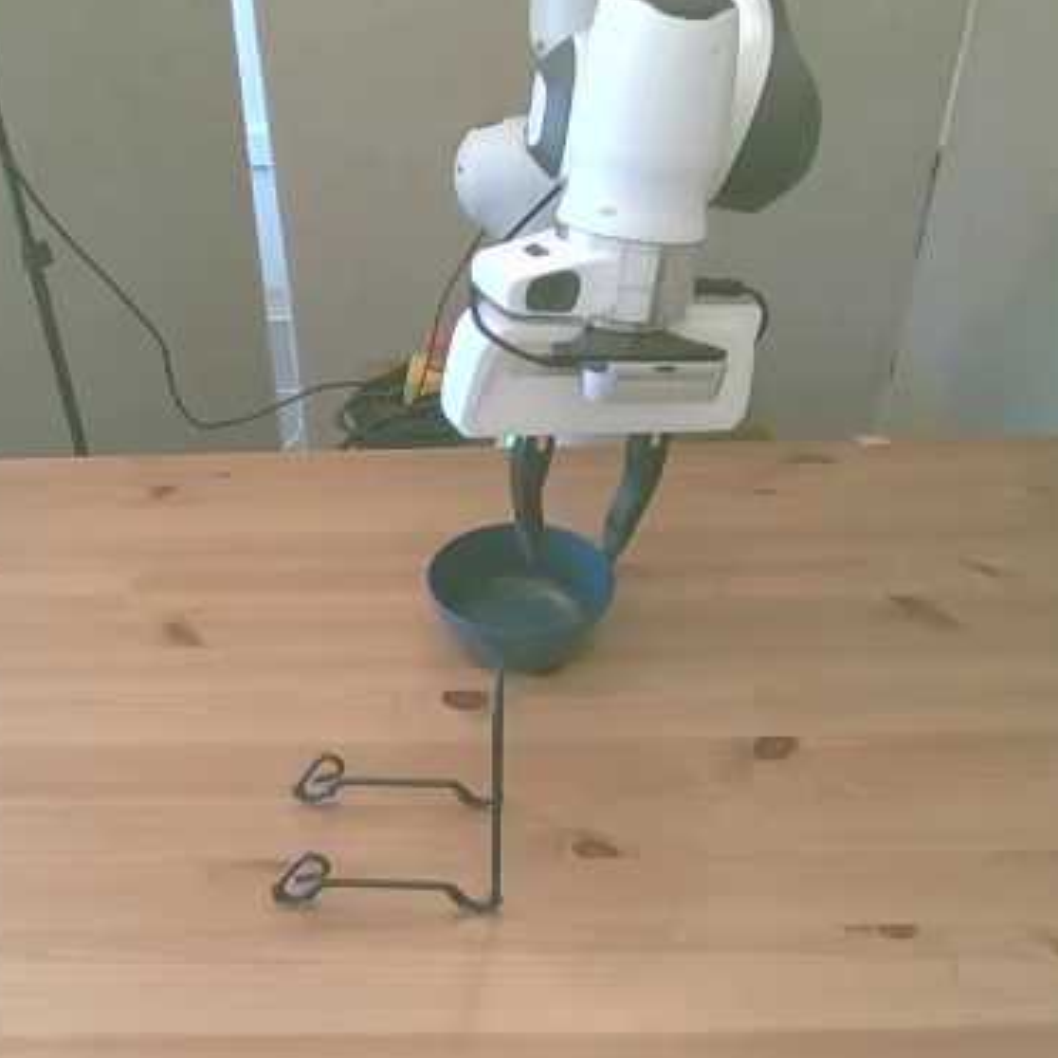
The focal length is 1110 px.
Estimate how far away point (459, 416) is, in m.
0.66
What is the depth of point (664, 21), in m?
0.57
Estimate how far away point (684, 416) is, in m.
0.70
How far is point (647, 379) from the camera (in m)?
0.68
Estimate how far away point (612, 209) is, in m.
0.61
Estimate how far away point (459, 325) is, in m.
0.66
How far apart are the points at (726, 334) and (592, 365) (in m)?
0.09
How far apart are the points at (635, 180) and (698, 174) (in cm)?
3.5
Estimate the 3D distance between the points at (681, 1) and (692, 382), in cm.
22.0
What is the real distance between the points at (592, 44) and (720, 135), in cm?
8.4
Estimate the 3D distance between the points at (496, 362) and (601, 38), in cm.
17.9
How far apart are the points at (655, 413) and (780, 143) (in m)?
0.18
